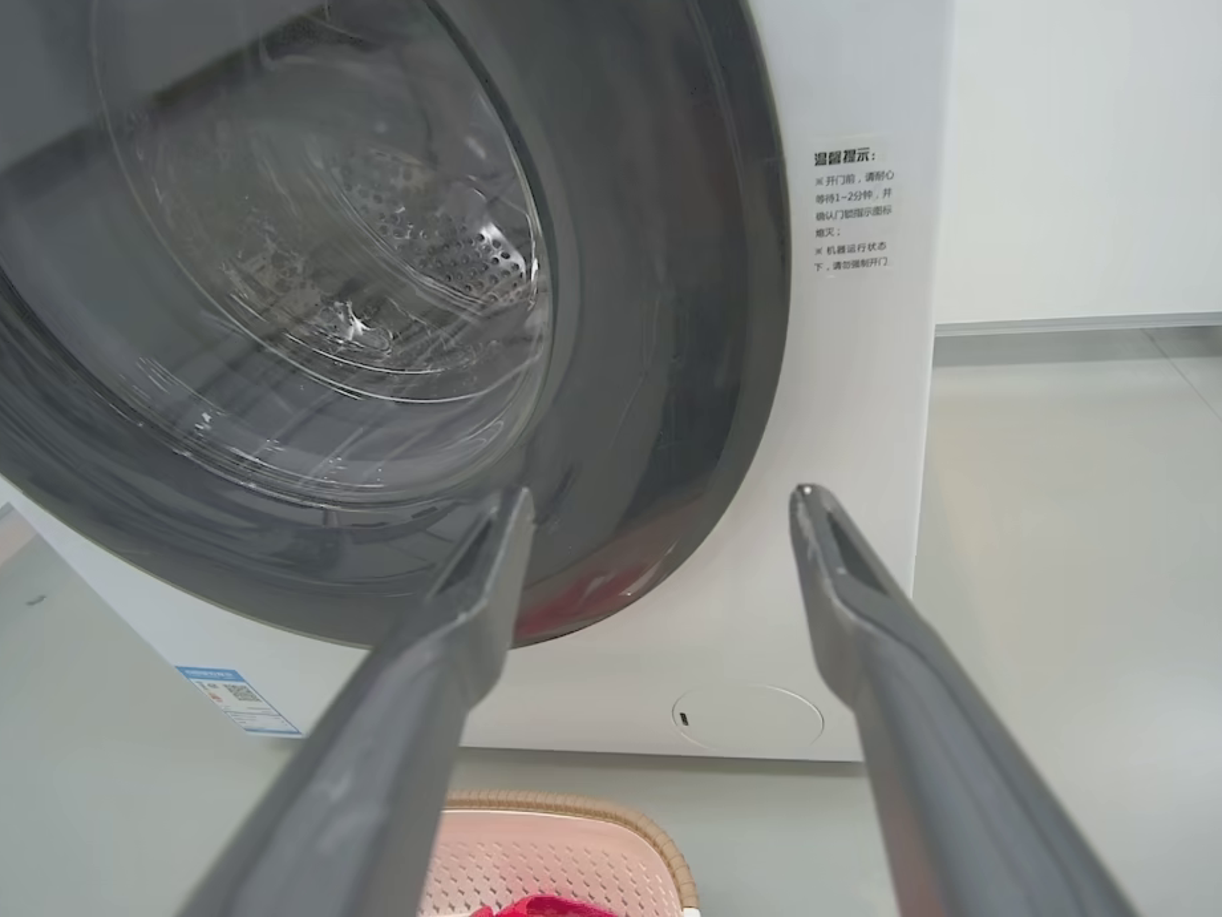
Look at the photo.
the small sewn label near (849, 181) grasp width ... 3cm.
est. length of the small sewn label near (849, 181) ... 5cm.
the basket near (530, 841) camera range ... 42cm.
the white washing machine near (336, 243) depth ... 34cm.
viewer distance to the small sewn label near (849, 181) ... 25cm.
